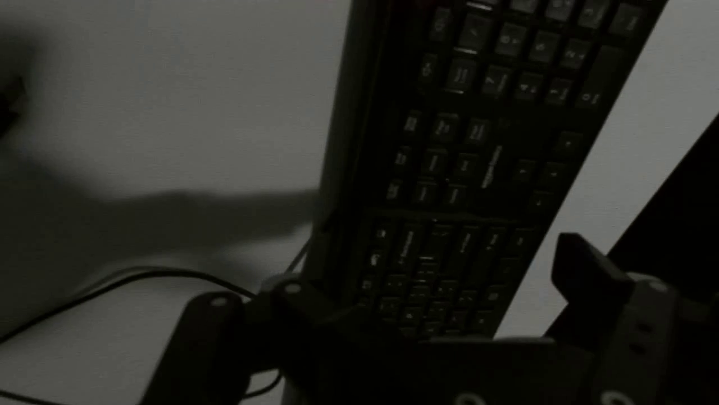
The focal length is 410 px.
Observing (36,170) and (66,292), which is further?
(66,292)

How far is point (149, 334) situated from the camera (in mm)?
281

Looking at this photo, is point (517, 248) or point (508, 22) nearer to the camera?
point (508, 22)

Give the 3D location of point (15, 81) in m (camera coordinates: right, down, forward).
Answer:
(-0.157, -0.056, 0.187)

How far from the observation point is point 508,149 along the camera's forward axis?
22.2cm

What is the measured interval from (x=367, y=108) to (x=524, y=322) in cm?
23.0

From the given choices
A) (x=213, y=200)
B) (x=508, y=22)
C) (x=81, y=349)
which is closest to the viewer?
(x=508, y=22)

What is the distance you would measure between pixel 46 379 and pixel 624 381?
0.355m

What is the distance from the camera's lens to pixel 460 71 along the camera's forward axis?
191mm

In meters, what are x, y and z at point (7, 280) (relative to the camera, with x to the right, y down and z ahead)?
(-0.208, 0.045, 0.242)

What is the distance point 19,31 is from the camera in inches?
7.00

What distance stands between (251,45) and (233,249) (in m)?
0.121

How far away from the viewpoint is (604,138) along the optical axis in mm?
250

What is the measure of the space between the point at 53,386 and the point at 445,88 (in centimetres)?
33.3

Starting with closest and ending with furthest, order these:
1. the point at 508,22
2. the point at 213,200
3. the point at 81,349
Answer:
the point at 508,22 → the point at 213,200 → the point at 81,349

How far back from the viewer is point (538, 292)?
31.5cm

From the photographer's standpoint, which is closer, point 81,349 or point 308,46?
point 308,46

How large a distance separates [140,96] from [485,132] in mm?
171

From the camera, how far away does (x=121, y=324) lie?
0.272 m

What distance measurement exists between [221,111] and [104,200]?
3.29 inches

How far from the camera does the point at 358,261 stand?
24.0 cm

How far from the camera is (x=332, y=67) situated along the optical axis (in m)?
0.204

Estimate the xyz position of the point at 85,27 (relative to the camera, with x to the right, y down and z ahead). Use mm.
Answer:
(-121, -77, 180)
